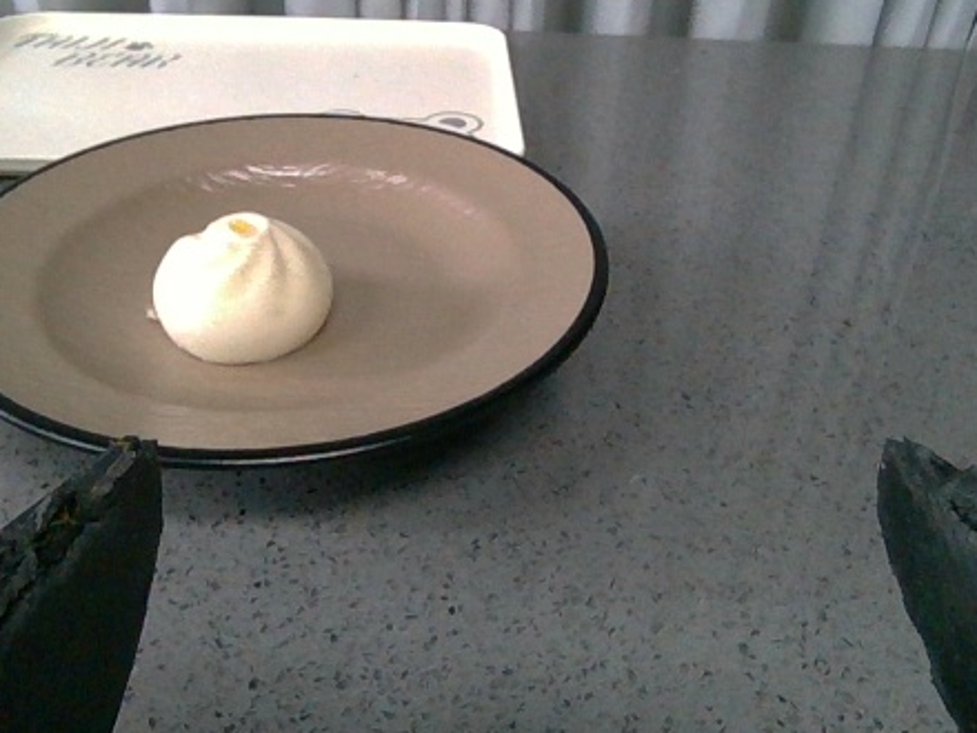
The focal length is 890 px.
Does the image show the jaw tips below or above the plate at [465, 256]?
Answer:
below
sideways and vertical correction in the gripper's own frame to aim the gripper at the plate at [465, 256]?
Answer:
right 0.005 meters; down 0.097 meters
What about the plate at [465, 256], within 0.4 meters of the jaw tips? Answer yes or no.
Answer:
yes
